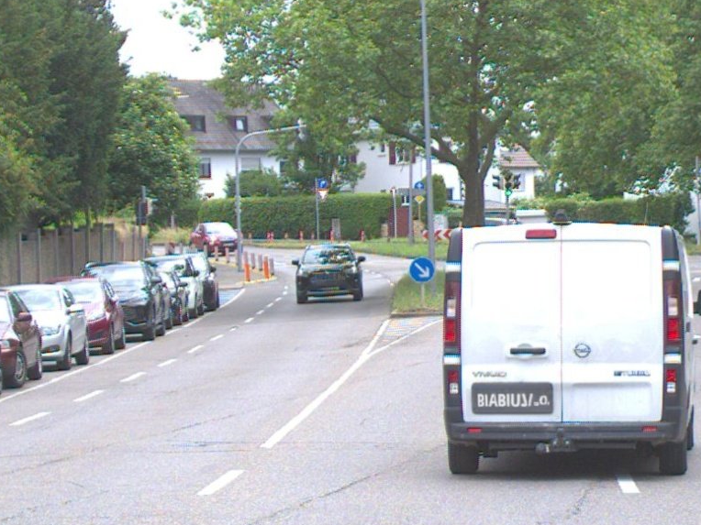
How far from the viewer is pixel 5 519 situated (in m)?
19.4

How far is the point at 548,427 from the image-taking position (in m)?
22.9

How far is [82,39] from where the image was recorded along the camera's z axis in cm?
7671

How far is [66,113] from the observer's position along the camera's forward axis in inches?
2638

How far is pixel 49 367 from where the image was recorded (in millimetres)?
45905

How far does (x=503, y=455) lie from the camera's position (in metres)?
23.6

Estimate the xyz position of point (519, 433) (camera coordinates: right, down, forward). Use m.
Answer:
(1.24, 1.25, 22.91)

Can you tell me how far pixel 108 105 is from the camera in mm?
77844

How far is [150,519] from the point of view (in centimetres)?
1905

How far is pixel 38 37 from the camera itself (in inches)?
2670
